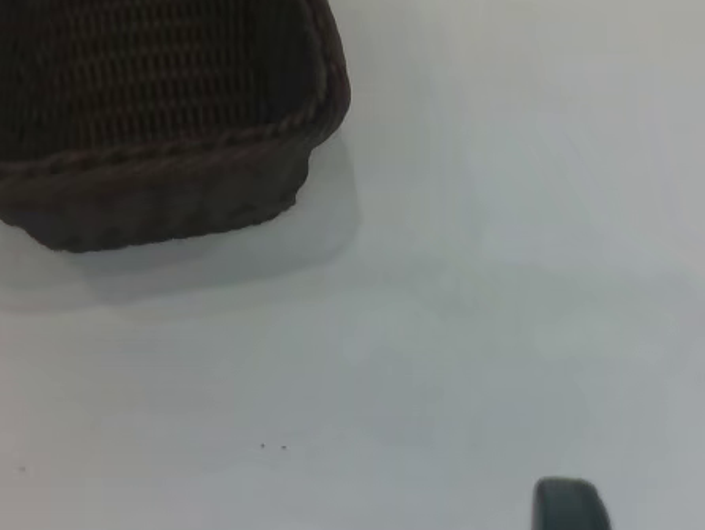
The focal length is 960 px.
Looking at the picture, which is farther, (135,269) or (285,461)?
(135,269)

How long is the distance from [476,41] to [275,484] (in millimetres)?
310

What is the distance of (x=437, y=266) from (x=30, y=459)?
8.72 inches

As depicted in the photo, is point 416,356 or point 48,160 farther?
point 416,356

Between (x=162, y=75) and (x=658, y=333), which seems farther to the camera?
(x=162, y=75)

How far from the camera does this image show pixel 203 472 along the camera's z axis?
17.62 inches

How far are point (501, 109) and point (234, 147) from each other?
0.213m

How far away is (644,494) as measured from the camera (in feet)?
1.456

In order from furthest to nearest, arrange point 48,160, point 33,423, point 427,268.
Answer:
point 427,268 → point 33,423 → point 48,160

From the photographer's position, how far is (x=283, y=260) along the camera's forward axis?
0.513m

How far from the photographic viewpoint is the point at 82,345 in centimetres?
48.3

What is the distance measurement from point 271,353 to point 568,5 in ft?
1.022

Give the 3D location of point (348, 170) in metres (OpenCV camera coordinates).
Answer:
(-0.002, -0.054, 0.547)

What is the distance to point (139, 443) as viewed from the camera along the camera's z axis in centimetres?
45.5

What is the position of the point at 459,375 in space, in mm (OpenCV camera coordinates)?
(53, 55, 477)

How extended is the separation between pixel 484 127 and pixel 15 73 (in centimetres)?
26.3

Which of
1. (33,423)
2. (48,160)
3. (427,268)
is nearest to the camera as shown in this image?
(48,160)

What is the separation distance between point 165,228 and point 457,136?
7.04 inches

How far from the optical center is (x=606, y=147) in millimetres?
559

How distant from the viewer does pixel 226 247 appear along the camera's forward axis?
0.516 m

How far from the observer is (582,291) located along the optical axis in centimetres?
50.5

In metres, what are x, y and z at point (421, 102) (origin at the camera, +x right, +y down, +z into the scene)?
(0.041, -0.097, 0.576)

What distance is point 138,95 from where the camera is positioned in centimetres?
54.7
